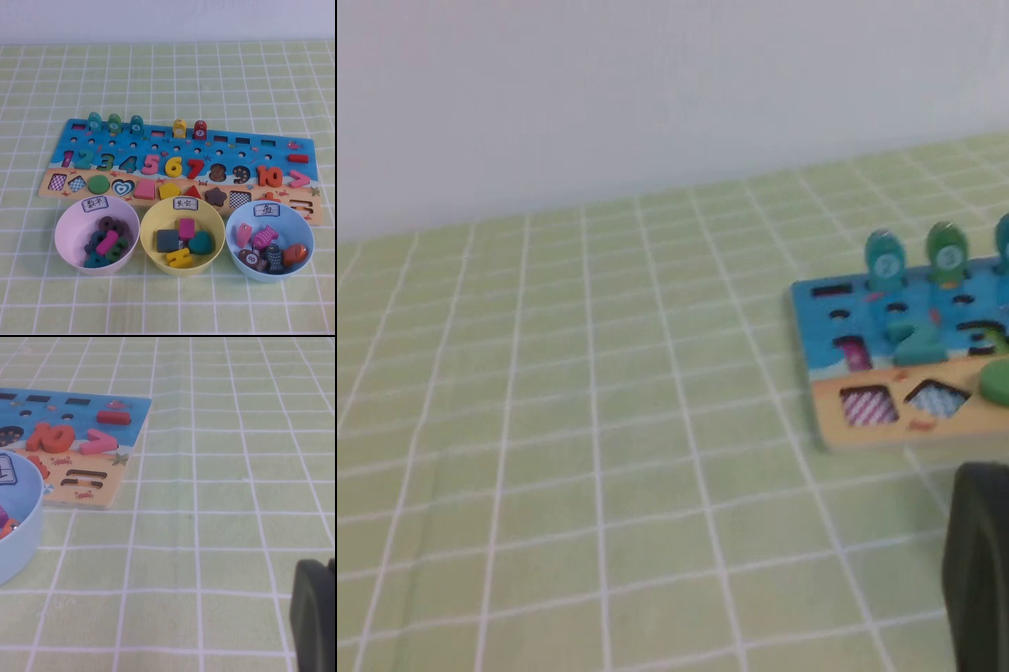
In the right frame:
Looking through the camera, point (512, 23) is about 69.1 centimeters away.
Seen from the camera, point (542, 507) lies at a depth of 39.2 centimeters.
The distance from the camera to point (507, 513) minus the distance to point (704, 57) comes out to -32.5 centimeters.
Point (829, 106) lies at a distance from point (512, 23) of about 27.4 centimeters.
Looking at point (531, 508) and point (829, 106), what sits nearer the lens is point (531, 508).
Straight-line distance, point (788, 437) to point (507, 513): 13.6 centimeters.
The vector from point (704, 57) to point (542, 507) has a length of 45.8 centimeters.
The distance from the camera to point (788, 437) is 40.7 centimeters.
